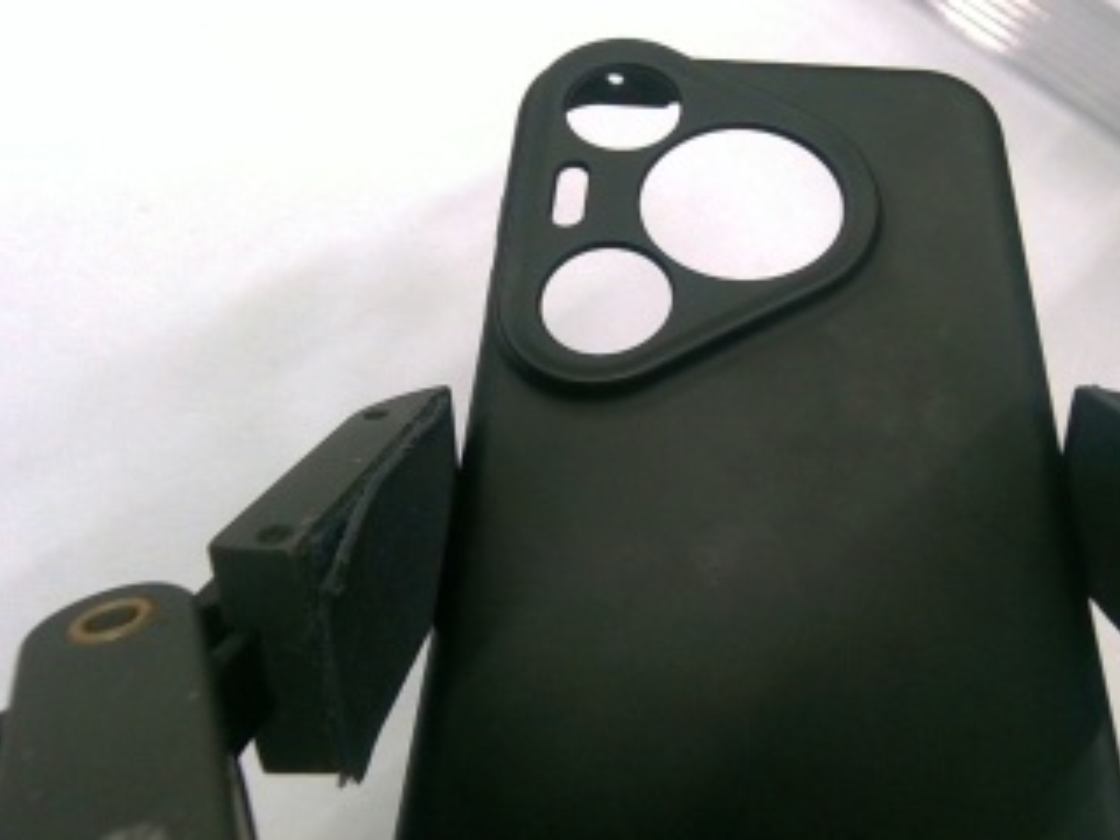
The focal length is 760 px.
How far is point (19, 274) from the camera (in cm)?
17.8
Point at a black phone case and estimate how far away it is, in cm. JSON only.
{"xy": [768, 649], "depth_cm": 8.2}
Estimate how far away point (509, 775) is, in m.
0.079
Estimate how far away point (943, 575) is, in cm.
8.5
